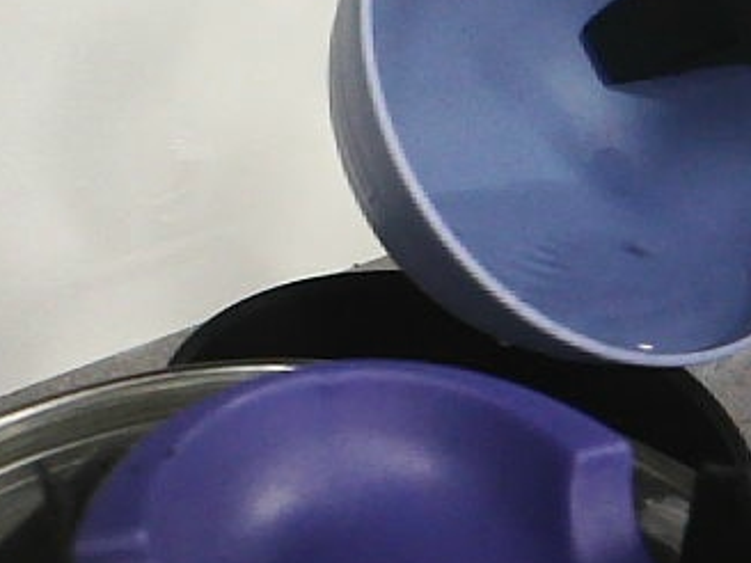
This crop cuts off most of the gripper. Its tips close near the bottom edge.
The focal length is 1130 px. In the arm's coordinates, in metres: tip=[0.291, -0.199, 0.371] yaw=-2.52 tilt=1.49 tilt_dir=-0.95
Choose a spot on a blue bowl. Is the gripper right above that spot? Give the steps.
Blue bowl: pixel (649, 223)
Going straight down, the gripper lands at: (421, 538)
Error right in the image: about 0.071 m
Error up in the image: about 0.195 m
Image right, in the arm's axes = (cos(yaw), sin(yaw)) = (cos(-2.52), sin(-2.52)) = (-0.813, -0.582)
Image up, in the arm's axes = (-sin(yaw), cos(yaw)) = (0.582, -0.813)
Move = error right * image right + error up * image up = 0.071 * (-0.813, -0.582) + 0.195 * (0.582, -0.813) = (0.056, -0.200) m
Target = tip + move = (0.291, -0.199) + (0.056, -0.200) = (0.347, -0.399) m
Length of the move = sqrt(0.056^2 + (-0.200)^2) = 0.208 m
Lined up (within 0.02 m)? 0.208 >= 0.02, so no
